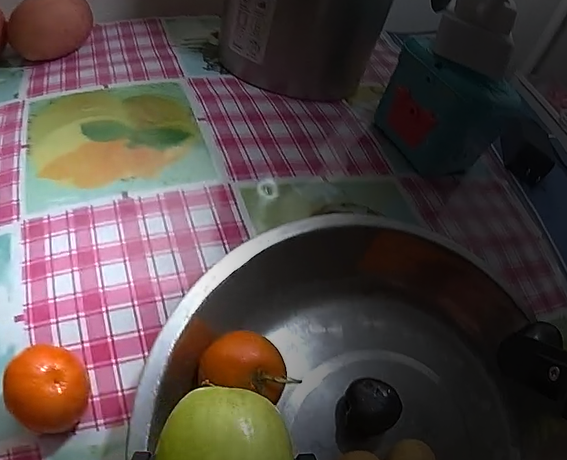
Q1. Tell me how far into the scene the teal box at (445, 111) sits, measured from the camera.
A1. 26.2cm

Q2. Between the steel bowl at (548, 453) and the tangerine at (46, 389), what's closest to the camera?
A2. the tangerine

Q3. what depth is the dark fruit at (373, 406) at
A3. 16.7cm

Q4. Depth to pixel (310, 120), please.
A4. 30.9cm

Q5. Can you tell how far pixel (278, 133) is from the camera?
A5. 29.0cm

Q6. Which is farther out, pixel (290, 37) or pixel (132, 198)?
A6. pixel (290, 37)

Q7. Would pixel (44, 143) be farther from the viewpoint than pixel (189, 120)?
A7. no

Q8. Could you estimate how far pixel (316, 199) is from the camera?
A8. 25.8cm

